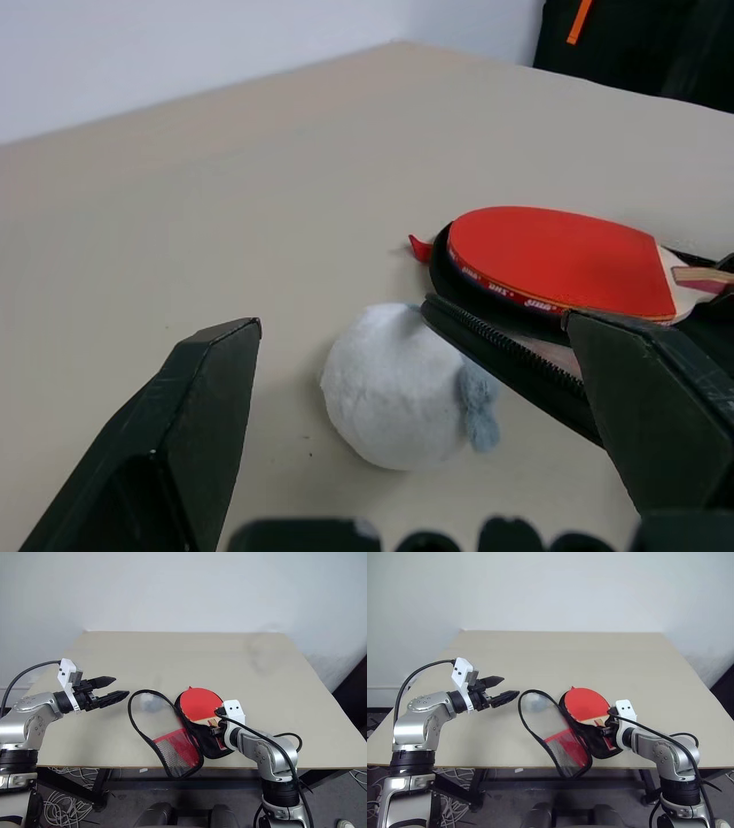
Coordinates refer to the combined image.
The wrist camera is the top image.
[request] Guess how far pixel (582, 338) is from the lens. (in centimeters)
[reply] 9.7cm
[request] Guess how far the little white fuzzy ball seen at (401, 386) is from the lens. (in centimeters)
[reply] 16.2cm
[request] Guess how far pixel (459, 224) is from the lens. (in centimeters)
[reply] 30.1cm
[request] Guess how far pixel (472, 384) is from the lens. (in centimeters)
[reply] 15.7cm
